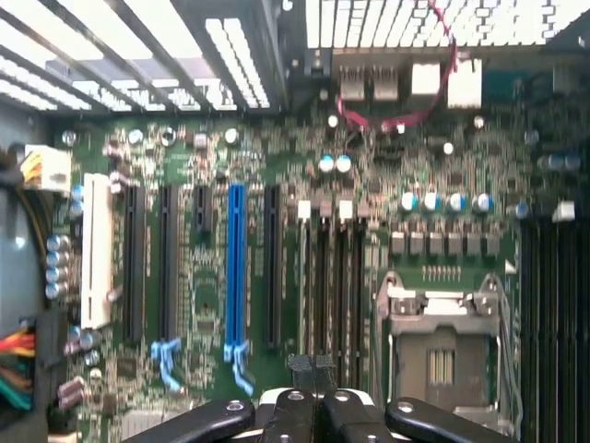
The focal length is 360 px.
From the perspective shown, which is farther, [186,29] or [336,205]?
[336,205]

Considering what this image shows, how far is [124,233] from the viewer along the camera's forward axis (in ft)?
0.69

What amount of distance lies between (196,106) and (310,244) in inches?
4.00

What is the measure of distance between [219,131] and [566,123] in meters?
0.20

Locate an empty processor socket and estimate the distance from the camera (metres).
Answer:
(442, 354), 0.202 metres

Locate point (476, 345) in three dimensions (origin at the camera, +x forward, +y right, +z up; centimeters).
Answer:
(20.1, 10.1, -6.7)

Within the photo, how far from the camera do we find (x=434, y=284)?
0.20 metres

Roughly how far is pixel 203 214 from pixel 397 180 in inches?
4.44

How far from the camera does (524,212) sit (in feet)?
0.65

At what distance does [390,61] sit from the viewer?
7.26 inches

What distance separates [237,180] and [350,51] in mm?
92

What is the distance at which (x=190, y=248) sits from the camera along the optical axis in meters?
0.21

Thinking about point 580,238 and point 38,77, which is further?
point 580,238

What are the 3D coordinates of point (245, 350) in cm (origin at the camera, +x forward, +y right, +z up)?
(20.6, -2.8, -7.1)

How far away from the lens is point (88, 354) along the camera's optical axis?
21.4cm

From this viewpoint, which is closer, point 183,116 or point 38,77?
point 38,77

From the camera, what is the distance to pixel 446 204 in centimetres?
20.3

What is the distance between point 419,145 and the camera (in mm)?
207
